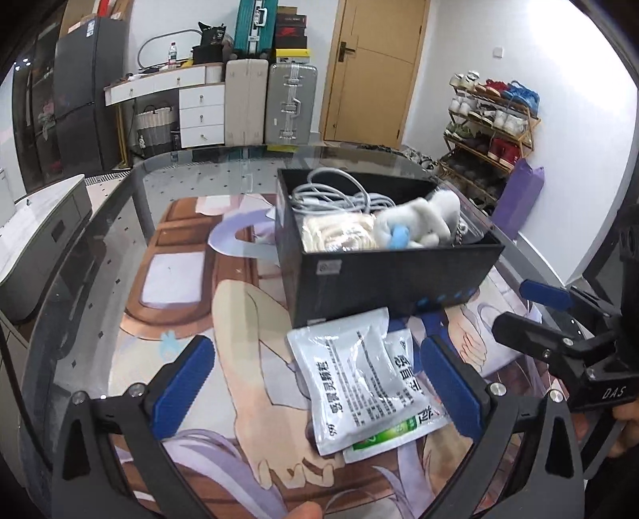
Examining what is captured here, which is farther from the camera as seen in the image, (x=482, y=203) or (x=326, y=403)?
(x=482, y=203)

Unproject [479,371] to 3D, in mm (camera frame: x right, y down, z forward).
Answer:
(133, 87, 156)

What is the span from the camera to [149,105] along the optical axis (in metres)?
1.414

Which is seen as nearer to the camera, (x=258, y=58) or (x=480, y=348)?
(x=480, y=348)

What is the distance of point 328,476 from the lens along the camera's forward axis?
0.323 ft

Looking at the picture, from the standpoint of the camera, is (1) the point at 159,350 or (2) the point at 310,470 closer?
(2) the point at 310,470

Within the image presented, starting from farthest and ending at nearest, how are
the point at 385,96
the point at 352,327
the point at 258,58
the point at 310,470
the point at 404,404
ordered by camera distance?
the point at 385,96, the point at 258,58, the point at 352,327, the point at 404,404, the point at 310,470

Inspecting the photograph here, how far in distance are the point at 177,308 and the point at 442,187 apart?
0.276 m

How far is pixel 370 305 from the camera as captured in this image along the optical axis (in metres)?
0.165

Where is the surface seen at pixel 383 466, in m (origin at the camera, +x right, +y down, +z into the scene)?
(0.038, 0.117, 0.104)

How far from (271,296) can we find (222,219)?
0.125m

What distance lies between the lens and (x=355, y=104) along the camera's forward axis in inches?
79.31

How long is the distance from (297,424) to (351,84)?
253.2 centimetres

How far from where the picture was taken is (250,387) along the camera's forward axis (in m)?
0.134

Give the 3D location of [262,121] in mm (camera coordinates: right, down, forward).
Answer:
(-411, -1065, 1559)

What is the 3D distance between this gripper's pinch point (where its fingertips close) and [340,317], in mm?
39

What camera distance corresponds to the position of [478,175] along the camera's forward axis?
1.333m

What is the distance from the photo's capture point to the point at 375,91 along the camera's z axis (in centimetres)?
194.4

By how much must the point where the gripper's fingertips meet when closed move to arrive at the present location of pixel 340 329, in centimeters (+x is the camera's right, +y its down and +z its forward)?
(1.5, 0.8, 3.1)

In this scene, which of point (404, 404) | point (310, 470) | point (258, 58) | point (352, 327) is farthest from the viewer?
point (258, 58)

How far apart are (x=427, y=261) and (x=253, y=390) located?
136 mm

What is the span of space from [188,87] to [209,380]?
1911 mm

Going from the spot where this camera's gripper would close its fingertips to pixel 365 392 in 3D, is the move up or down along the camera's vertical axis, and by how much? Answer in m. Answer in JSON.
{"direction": "down", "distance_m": 0.041}

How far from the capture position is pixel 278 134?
64.32 inches

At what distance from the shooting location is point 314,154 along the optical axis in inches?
21.58

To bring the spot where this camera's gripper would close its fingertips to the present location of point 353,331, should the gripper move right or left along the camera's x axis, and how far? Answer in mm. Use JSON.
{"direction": "right", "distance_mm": 24}

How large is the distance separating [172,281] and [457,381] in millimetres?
211
